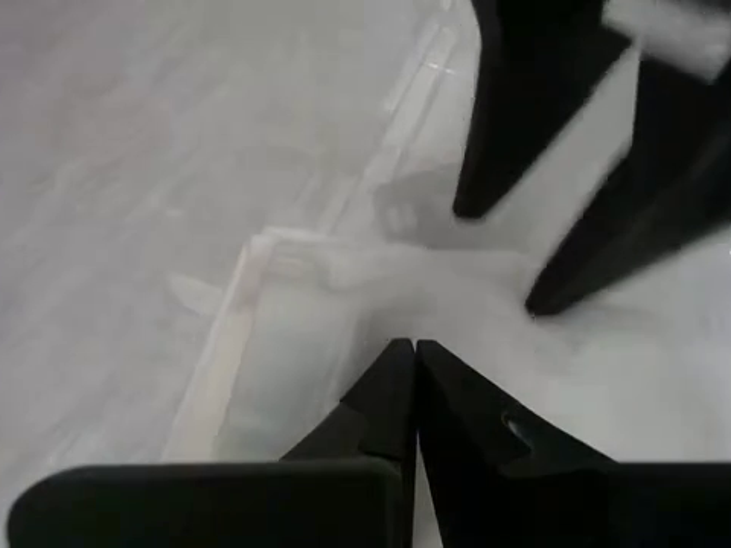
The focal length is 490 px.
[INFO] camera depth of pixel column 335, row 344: 145mm.
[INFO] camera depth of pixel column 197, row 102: 199mm.
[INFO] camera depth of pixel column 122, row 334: 142mm.
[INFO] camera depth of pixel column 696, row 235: 116mm.
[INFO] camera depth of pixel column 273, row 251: 161mm.
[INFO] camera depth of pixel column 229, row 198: 175mm.
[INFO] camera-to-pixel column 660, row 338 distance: 164mm.
